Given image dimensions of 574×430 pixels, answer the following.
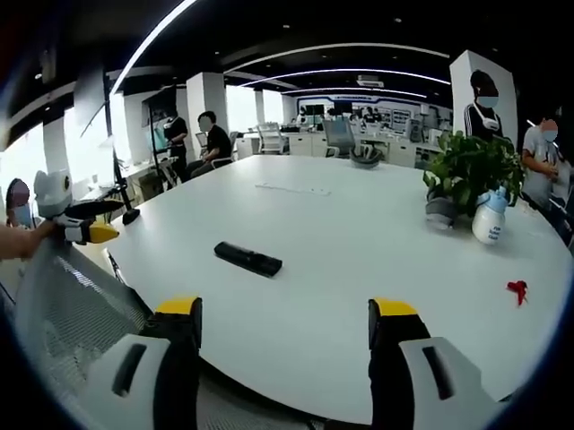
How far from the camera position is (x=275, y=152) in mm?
3106

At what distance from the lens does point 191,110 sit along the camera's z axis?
3.683 meters

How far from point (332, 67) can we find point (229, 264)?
539.1cm

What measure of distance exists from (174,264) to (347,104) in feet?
20.003

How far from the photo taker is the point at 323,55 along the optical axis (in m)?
3.189

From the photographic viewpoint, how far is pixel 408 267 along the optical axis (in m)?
0.303

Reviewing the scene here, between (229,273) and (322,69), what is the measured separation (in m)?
5.444

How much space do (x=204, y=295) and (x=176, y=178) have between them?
8.679ft

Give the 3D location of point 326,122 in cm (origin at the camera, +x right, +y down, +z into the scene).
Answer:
(55.1, -124.0, 225.7)

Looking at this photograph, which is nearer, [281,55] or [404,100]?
[281,55]

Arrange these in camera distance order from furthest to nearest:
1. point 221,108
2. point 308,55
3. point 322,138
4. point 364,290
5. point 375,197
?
point 221,108, point 308,55, point 322,138, point 375,197, point 364,290

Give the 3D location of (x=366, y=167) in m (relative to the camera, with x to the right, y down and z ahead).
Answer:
(0.428, -0.256, 0.915)

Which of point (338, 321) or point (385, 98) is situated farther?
point (385, 98)

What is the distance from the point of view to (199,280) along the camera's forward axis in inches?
12.65

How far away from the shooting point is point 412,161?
2149 mm

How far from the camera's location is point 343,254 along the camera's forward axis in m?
0.364

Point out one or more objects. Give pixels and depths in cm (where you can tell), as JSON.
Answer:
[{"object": "potted plant", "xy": [466, 169]}, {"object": "black remote control", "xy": [247, 258], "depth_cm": 35.5}, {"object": "big white oval table", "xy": [360, 242], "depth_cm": 39.4}, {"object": "white spray bottle", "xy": [488, 219]}]

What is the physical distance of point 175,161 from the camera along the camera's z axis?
7.651 ft
